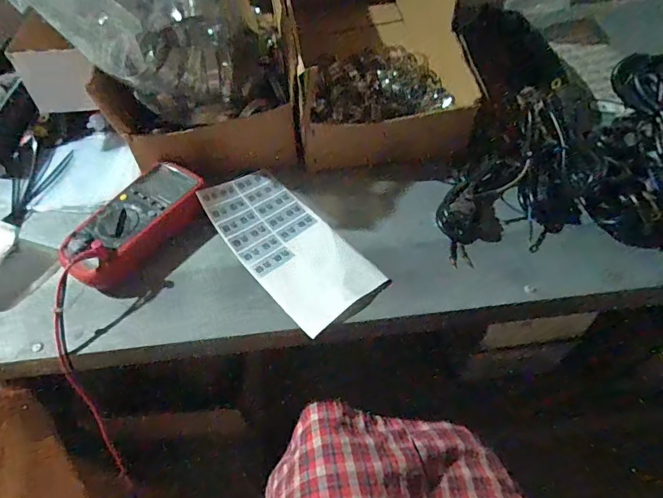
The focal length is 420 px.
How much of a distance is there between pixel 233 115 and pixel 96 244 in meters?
0.220

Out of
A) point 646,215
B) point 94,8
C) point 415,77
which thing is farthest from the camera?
point 415,77

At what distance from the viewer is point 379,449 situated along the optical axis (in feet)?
1.488

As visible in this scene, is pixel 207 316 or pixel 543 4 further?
pixel 543 4

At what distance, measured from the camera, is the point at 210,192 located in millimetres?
495

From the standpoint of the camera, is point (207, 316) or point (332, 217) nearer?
point (207, 316)

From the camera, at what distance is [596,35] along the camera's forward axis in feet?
2.477

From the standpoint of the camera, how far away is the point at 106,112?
0.467m

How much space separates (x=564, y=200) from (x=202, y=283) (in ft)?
1.323

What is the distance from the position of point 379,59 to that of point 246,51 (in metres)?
0.251

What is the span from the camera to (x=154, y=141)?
0.505m

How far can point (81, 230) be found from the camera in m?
0.448

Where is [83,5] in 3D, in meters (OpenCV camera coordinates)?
(-0.252, -0.247, 0.407)

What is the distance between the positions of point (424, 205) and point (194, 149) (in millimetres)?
294

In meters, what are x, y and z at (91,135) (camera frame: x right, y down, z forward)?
(-0.371, -0.176, 0.620)

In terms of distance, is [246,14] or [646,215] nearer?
[646,215]

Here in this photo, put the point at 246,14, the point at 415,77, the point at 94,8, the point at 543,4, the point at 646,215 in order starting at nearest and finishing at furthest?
the point at 94,8, the point at 646,215, the point at 246,14, the point at 415,77, the point at 543,4

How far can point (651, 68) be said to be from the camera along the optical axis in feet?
1.541

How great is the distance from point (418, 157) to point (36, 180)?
51.0 cm

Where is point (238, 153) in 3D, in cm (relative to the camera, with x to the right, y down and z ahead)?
(-12.3, -12.5, 54.6)

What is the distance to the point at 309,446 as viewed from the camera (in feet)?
1.455

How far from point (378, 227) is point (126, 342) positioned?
0.302 meters

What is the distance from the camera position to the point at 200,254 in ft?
1.546
